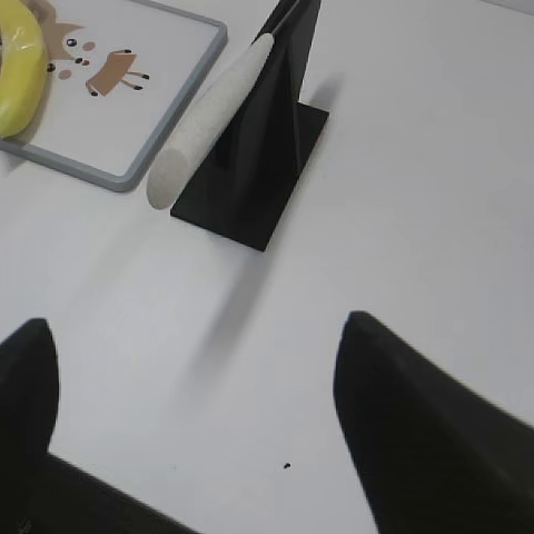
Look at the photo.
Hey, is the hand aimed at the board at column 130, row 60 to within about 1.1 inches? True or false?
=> false
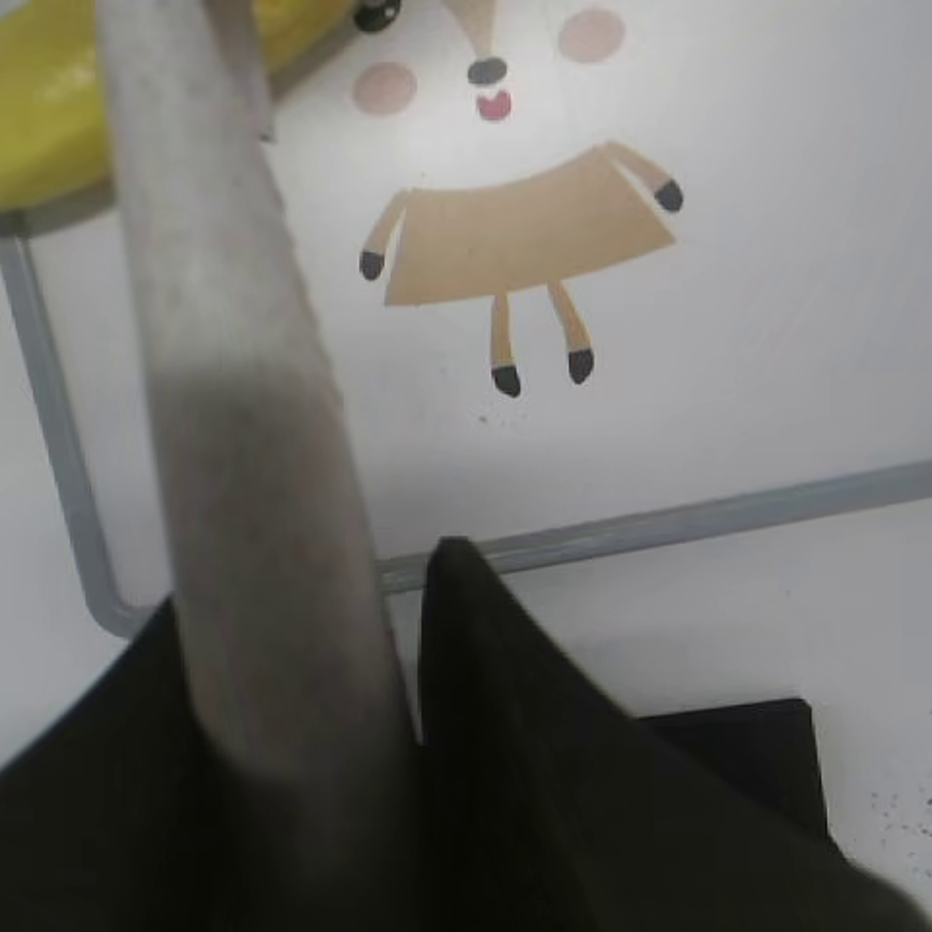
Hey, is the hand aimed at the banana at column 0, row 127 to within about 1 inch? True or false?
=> false
